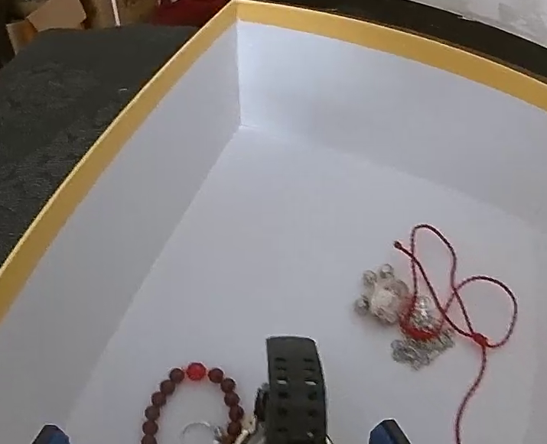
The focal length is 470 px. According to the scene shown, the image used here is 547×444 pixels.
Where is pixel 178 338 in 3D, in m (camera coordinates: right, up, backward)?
(-0.051, -0.062, -0.242)

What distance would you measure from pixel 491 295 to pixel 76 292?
24.1 cm

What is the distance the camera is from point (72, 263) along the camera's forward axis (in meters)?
0.184

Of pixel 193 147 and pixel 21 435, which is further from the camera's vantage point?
pixel 193 147

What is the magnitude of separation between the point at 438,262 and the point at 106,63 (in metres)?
0.349

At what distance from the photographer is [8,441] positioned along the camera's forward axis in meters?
0.156

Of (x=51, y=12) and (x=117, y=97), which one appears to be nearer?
(x=117, y=97)

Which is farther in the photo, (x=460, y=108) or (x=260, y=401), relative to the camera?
(x=460, y=108)

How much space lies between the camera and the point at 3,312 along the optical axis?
144mm

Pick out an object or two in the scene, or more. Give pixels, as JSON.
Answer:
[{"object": "small silver ring", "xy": [196, 439]}]

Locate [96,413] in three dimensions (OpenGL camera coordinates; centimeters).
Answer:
(-8.9, -9.5, -21.0)

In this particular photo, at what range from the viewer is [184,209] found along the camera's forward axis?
0.961 feet

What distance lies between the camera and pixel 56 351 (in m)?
0.185

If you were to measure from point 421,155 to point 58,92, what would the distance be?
31.4 cm

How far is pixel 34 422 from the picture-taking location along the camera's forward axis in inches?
6.95

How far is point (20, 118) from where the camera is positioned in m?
0.365

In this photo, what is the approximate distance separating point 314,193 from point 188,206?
83 millimetres

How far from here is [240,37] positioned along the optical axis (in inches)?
11.70
